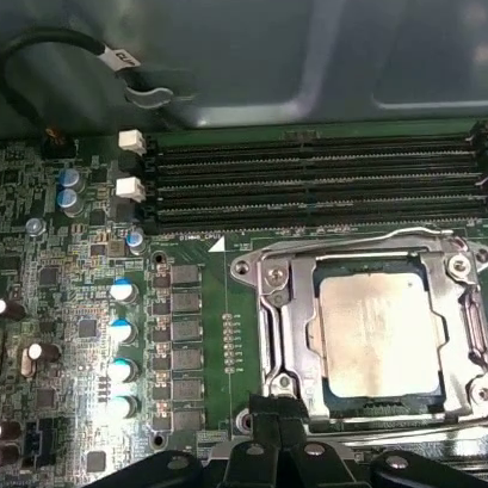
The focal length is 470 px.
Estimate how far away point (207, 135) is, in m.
0.206
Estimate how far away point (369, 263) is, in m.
0.186
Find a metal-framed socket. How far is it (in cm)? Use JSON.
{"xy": [275, 304], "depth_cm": 17.9}
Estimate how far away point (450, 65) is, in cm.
17.8
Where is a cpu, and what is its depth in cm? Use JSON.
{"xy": [374, 332], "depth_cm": 17.1}
